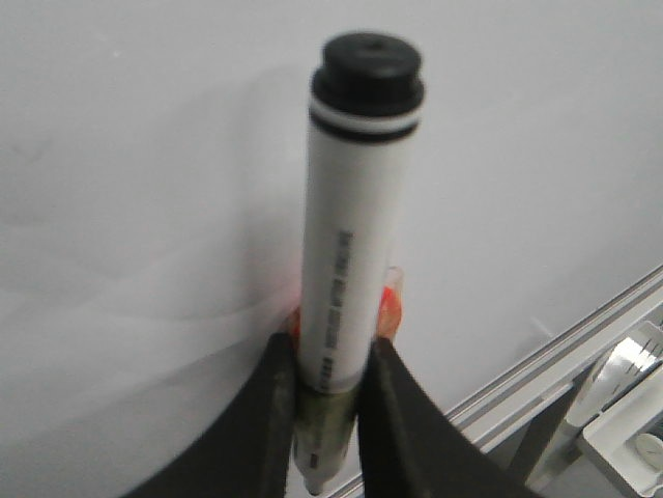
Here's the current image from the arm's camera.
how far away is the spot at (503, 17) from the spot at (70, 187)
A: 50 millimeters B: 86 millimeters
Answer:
B: 86 millimeters
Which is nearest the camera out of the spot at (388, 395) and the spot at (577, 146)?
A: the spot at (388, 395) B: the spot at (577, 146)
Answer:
A: the spot at (388, 395)
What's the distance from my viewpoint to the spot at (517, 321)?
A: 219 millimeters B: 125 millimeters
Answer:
A: 219 millimeters
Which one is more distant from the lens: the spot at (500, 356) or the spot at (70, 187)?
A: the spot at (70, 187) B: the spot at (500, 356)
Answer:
B: the spot at (500, 356)
